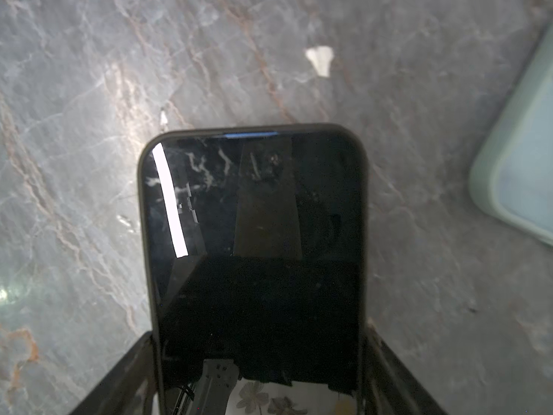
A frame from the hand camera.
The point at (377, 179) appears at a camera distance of 9.8 cm.
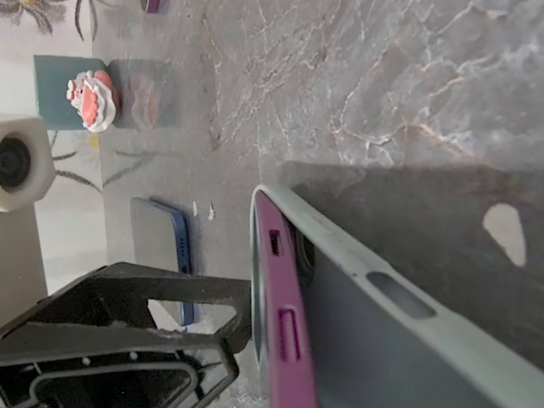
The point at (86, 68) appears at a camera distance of 53.8 cm.
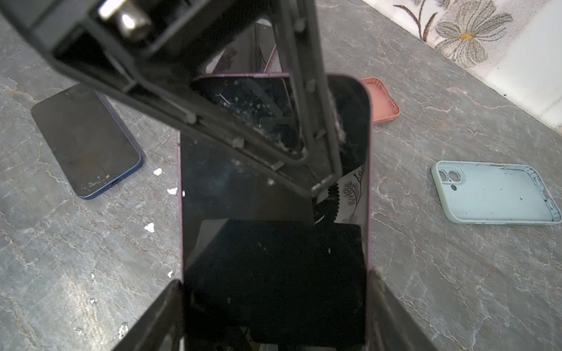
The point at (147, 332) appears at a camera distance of 6.3 cm.
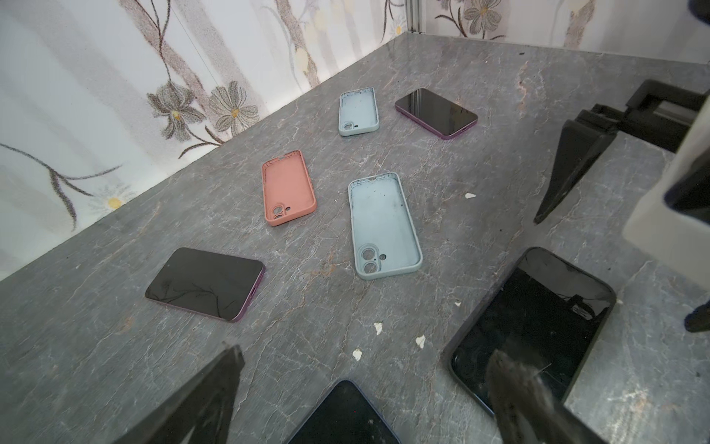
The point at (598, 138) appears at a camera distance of 14.9 cm.
